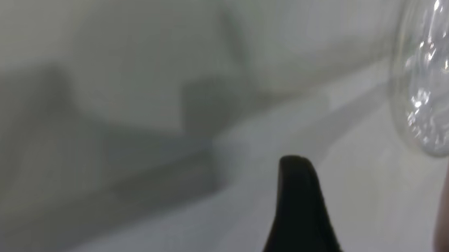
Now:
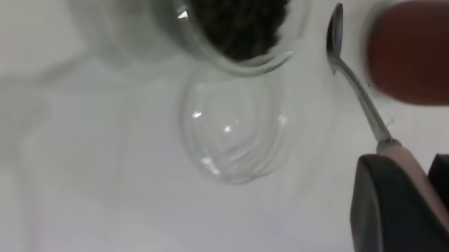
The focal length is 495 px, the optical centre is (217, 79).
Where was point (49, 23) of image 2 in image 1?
out of view
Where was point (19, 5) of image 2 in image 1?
out of view
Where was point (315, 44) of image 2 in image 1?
out of view
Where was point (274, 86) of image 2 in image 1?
out of view
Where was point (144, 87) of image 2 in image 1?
out of view
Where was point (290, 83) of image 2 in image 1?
out of view
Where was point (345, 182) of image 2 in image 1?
out of view
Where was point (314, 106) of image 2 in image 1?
out of view
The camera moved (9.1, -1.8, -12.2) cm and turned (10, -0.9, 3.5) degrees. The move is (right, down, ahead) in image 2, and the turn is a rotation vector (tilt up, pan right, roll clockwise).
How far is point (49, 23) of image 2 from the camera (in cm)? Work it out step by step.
Match in image 1: out of view, so can't triangulate
Estimated depth ≈ 26.0 cm
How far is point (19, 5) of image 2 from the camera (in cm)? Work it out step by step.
Match in image 1: out of view, so can't triangulate
Estimated depth ≈ 25.0 cm
